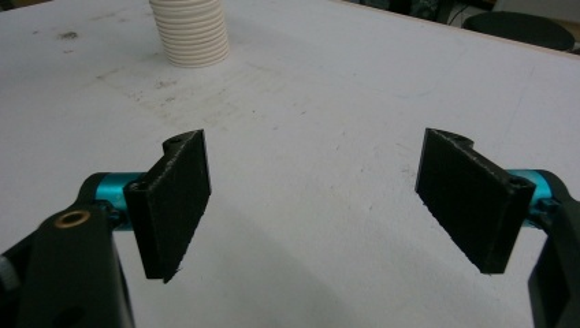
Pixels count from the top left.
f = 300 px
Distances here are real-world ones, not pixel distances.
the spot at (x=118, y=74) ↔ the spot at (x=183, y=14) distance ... 0.099 m
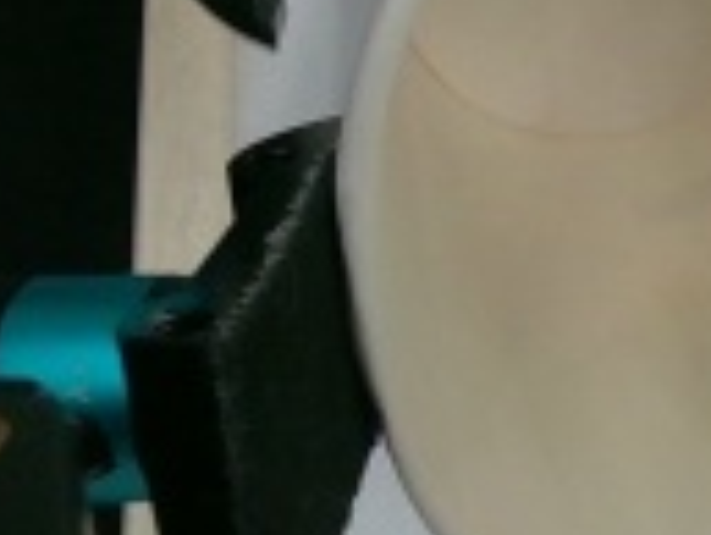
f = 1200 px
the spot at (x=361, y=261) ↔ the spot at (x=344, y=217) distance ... 0.003 m
